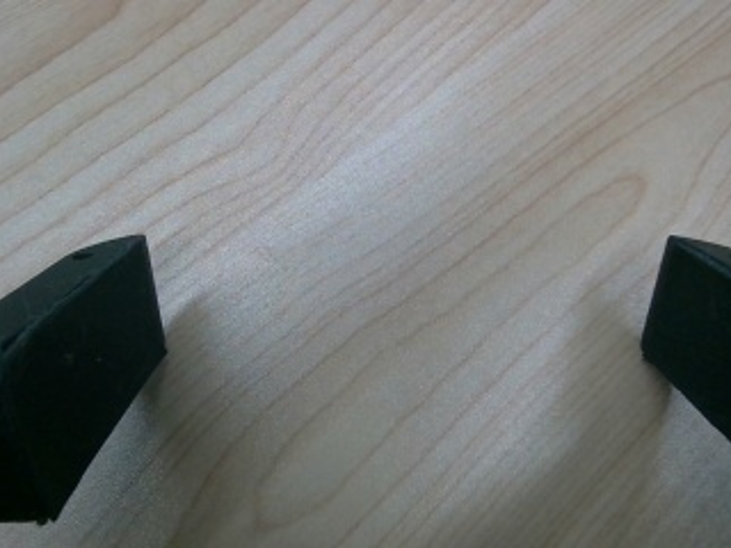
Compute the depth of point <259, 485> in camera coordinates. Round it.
0.09 metres
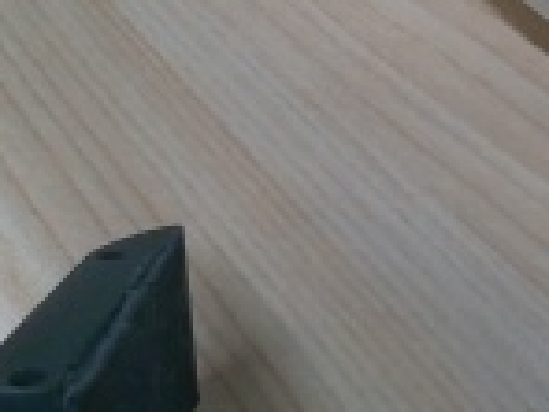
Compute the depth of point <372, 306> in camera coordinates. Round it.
0.11 metres
